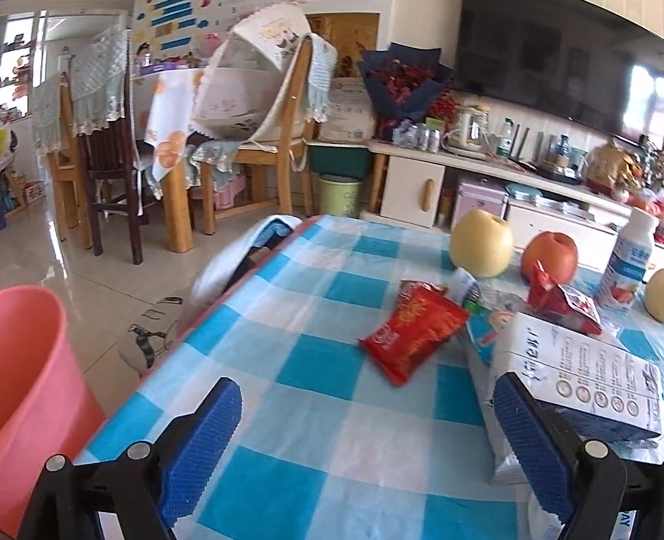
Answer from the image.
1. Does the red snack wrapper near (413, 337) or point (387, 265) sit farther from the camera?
point (387, 265)
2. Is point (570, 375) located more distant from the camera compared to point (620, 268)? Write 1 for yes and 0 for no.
0
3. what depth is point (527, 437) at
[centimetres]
7.5
